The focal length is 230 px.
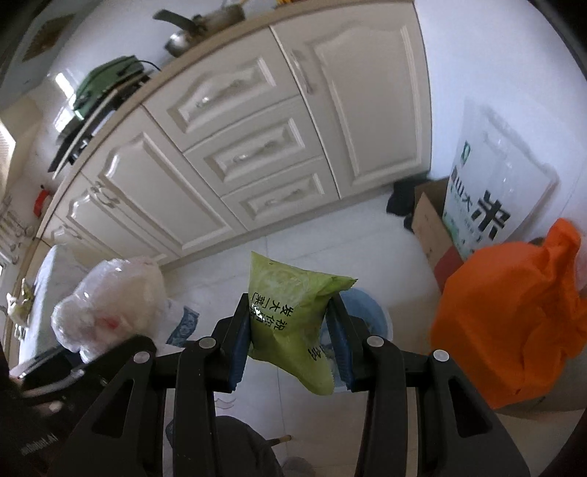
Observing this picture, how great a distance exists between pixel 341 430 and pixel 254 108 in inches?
39.09

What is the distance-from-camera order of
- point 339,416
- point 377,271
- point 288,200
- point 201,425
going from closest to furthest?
point 201,425 < point 339,416 < point 377,271 < point 288,200

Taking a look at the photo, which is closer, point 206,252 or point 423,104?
point 423,104

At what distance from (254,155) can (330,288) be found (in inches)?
25.76

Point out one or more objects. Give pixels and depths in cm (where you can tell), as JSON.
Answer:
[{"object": "orange plastic bag", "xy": [514, 326]}, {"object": "cardboard box", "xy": [433, 230], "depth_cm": 57.6}, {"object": "white rice sack", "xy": [488, 191]}, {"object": "blue basin", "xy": [367, 312]}, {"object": "green printed packet", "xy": [289, 319], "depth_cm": 9.6}]

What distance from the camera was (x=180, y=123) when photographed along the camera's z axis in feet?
1.76

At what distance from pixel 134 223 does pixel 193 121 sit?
558mm

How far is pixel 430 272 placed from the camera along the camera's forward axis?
67.1cm

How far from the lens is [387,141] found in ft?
2.19

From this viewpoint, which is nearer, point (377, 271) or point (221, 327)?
point (221, 327)

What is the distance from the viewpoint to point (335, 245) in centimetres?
87.8

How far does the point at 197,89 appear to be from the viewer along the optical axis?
18.36 inches

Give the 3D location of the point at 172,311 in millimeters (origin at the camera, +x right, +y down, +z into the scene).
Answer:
(-224, 138, 383)

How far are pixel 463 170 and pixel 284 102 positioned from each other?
1.610ft

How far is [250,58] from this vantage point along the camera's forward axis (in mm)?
421

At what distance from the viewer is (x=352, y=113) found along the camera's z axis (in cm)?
58.3

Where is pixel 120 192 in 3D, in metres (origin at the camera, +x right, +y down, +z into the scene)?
(-0.640, -0.183, 0.678)

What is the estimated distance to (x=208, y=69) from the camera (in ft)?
1.40
